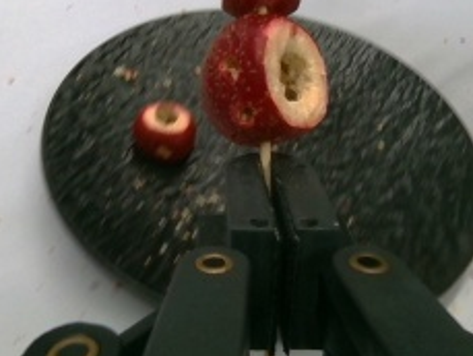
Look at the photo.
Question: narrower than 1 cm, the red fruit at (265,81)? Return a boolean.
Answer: false

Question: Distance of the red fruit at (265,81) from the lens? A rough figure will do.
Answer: approx. 8 cm

